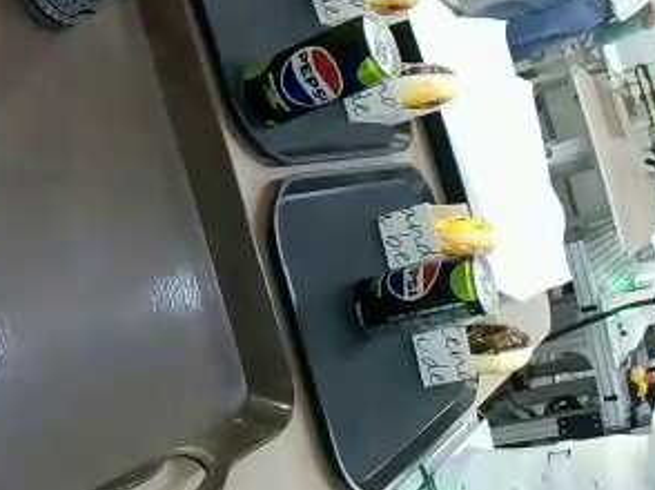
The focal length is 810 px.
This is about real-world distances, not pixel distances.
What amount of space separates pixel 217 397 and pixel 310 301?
14.3cm

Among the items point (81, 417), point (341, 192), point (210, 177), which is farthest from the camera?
point (341, 192)

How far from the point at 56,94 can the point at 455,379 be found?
0.467 meters

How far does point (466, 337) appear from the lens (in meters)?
0.749

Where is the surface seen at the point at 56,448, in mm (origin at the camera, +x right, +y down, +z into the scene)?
(-134, 101, 378)

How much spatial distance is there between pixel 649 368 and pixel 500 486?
75.50 inches

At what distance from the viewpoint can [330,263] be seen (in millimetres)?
657

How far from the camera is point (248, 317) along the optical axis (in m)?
0.527

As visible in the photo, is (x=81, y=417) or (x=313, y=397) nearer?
(x=81, y=417)

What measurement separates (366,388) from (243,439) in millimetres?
197

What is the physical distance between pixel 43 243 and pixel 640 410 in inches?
107.95

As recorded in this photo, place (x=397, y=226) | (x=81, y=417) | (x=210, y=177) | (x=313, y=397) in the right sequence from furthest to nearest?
(x=397, y=226) > (x=313, y=397) > (x=210, y=177) > (x=81, y=417)

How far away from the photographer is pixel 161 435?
1.456 ft

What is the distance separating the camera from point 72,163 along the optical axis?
43.7 cm

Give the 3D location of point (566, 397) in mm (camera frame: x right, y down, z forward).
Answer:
(900, 547, 2888)

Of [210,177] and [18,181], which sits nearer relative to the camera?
[18,181]

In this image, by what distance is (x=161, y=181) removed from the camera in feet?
1.636

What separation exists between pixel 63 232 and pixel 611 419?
262.8 centimetres

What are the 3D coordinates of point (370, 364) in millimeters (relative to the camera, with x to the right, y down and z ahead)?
(37, 99, 675)

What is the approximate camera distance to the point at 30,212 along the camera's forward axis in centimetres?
40.2

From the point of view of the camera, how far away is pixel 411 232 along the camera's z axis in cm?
74.6

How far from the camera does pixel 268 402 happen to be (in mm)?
523

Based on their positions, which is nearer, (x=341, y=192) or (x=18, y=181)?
(x=18, y=181)
